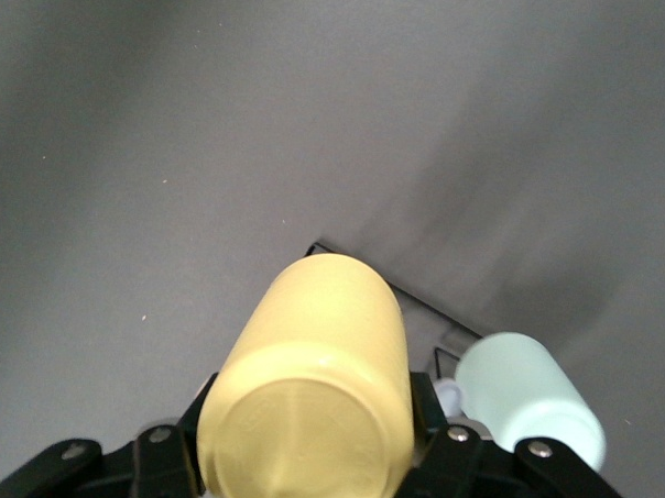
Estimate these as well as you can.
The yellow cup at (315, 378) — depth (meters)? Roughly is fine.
0.12 m
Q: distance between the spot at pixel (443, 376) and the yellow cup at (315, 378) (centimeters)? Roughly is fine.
31 cm
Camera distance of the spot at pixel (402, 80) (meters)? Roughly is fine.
0.35 m
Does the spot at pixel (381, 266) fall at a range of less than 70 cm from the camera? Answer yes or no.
Yes
